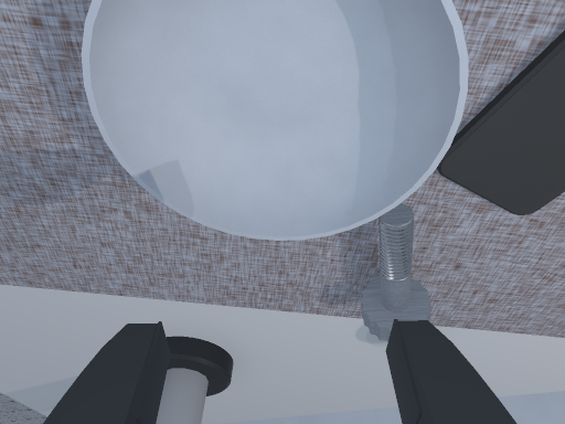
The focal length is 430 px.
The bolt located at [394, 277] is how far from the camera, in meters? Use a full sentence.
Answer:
The bolt located at [394, 277] lies at roughly 0.270 m from the camera.
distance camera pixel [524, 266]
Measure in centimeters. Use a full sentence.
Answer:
Relative to the camera, pixel [524, 266] sits at a depth of 30.5 cm.
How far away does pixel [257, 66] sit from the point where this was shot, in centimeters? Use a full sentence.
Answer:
Seen from the camera, pixel [257, 66] lies at a depth of 20.7 cm.
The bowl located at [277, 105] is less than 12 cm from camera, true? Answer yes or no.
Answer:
No
